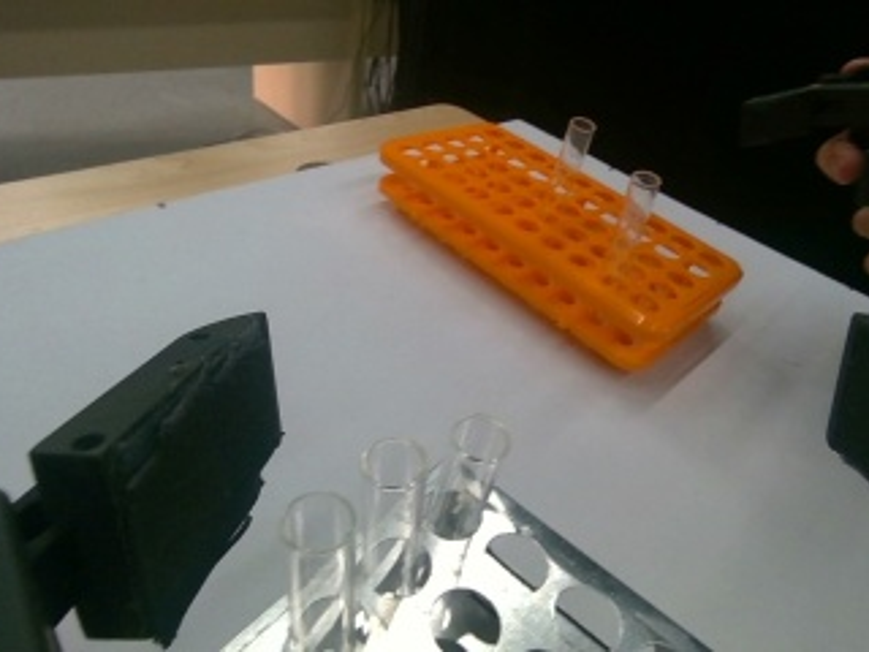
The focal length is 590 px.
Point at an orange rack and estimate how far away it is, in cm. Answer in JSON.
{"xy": [468, 186], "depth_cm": 39.5}
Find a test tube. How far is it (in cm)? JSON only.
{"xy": [482, 436], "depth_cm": 15.2}
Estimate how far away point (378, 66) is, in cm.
170.3
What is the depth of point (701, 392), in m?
0.357
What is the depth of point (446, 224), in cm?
40.4
